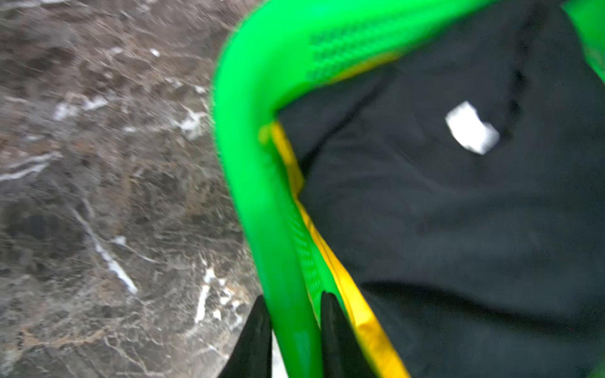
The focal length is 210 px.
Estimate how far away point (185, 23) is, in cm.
22.9
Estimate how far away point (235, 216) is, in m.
0.191
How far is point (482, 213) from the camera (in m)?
0.161
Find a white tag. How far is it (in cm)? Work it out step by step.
Position in the image: (475, 134)
Opposite edges: (451, 110), (490, 149)
Span in pixels = √((490 - 451)² + (149 - 110)²) = 55 px
Real span ≈ 4.3 cm
Distance from the camera = focal length · real span / span in pixels = 210 · 4.3 / 55 = 16.4 cm
